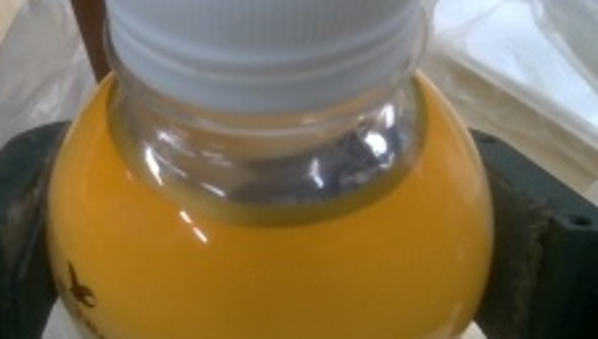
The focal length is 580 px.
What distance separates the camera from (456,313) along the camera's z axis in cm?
7.7

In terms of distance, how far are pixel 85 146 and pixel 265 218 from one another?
2.7cm

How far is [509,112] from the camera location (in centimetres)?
28.5

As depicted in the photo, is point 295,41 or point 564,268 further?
point 564,268

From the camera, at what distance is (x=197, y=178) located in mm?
64

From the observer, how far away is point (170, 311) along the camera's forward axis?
2.58 inches

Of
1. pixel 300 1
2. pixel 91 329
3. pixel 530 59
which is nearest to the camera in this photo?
pixel 300 1

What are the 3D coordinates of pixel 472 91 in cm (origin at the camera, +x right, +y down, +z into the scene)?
(8.2, -3.9, 29.5)

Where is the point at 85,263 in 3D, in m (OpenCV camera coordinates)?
(-0.026, 0.012, 0.069)

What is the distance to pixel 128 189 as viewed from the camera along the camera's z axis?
6.7cm

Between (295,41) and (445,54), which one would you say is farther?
(445,54)

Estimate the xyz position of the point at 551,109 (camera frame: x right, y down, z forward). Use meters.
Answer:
(0.105, -0.026, 0.265)

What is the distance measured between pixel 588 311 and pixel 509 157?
24mm

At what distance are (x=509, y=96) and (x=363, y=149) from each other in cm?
23.1

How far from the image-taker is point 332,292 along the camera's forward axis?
0.067 meters

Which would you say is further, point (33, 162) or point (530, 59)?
point (530, 59)

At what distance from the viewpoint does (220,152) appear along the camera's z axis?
2.48 inches

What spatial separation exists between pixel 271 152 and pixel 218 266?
0.55 inches

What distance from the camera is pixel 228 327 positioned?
65 mm

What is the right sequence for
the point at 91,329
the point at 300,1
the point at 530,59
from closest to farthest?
the point at 300,1, the point at 91,329, the point at 530,59

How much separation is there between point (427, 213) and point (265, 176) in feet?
0.067

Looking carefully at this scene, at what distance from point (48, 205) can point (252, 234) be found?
3.1 centimetres

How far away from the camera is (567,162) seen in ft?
0.895
